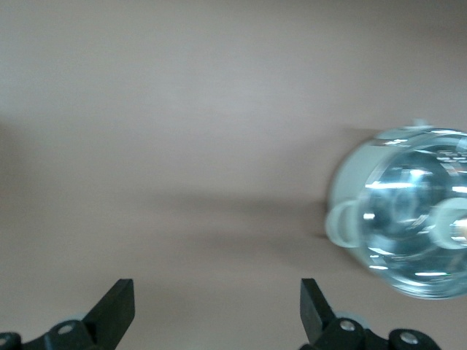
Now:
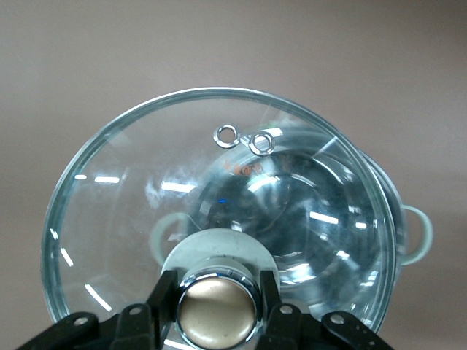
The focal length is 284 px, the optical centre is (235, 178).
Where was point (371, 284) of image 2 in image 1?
out of view
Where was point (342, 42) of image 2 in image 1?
[439, 57]
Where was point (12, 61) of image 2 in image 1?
[173, 90]
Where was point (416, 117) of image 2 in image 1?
out of view
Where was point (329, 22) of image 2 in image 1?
[428, 42]
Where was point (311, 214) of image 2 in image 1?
out of view
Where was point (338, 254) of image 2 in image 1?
out of view
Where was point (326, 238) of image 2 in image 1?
out of view
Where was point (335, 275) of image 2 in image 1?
out of view
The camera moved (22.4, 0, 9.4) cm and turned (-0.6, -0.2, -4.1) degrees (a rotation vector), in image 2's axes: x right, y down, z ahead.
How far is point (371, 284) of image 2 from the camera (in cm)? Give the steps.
Same point in image 1: out of view, so can't triangulate
Depth ≈ 20.3 cm
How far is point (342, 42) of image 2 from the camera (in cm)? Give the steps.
Same point in image 1: (439, 57)
Lens distortion: small
Corrected for the turn = (439, 57) rotated by (0.6, 0.2, 4.1) degrees = (450, 68)
Shift in x = 450 - 342 = 108 px
Pixels from centre = 450 - 235 = 215 px
Depth = (focal length * move right - pixels from centre * move ahead) / shift = (284 * 22.4 - 215 * 9.4) / 108 = (6361.6 - 2021) / 108 = 4340.6 / 108 = 40.2 cm
